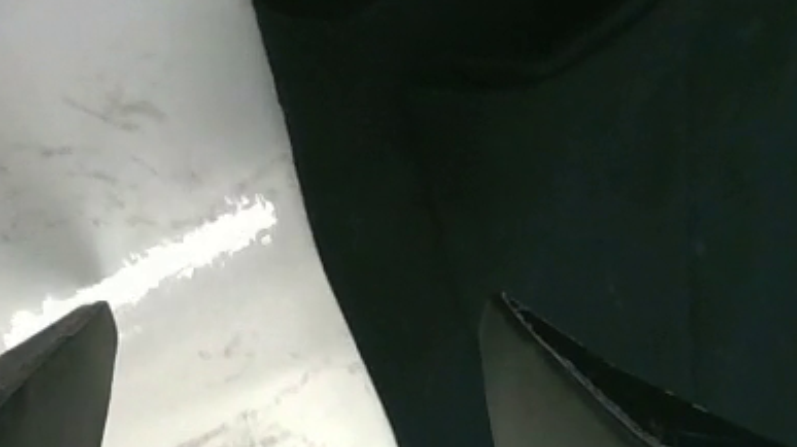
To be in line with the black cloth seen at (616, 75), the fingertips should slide 7 centimeters right.
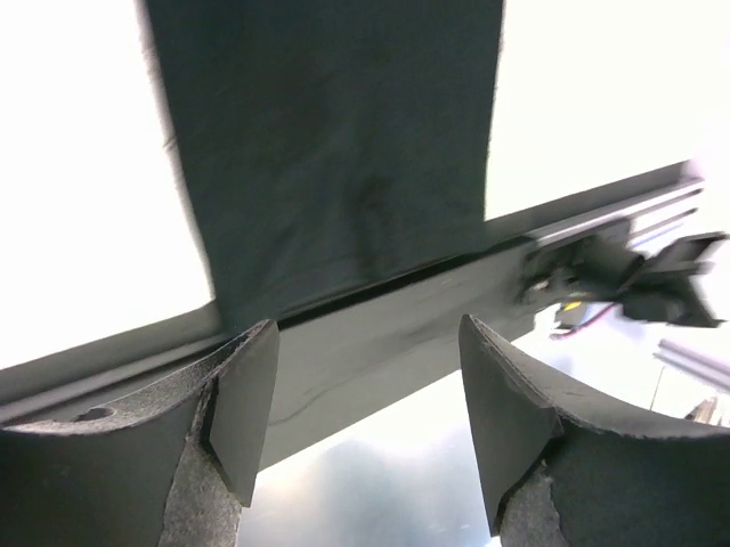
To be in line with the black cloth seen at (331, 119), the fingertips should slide 2 centimeters left.
